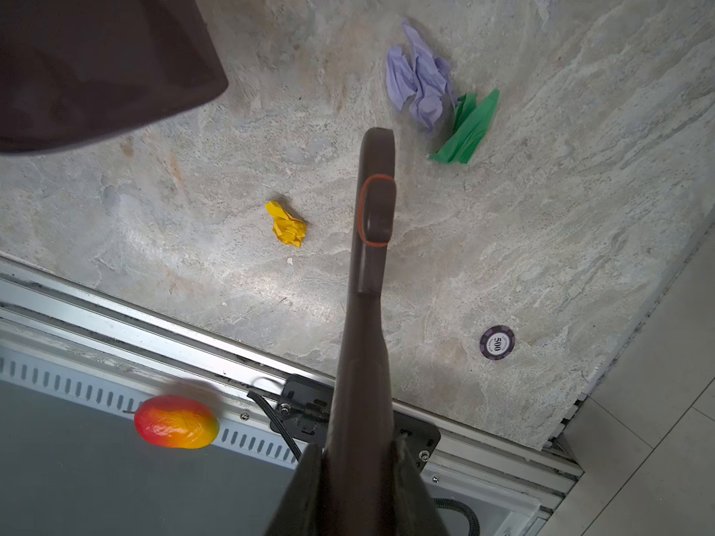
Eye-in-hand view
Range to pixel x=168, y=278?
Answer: ~30.0 centimetres
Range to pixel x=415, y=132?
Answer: ~28.9 centimetres
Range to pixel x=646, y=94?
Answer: ~29.8 centimetres
